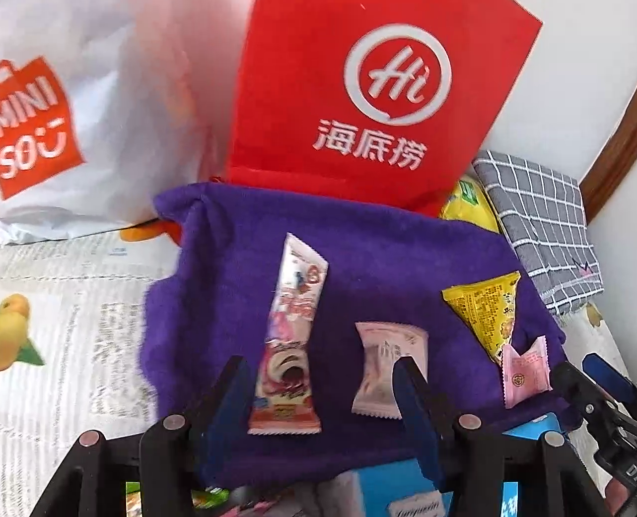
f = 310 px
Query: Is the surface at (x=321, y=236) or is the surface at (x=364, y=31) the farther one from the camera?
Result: the surface at (x=321, y=236)
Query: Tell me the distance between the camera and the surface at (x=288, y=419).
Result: 5.8 in
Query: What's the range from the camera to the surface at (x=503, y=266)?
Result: 11.7 in
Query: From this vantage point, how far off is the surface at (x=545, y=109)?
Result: 13.3 in
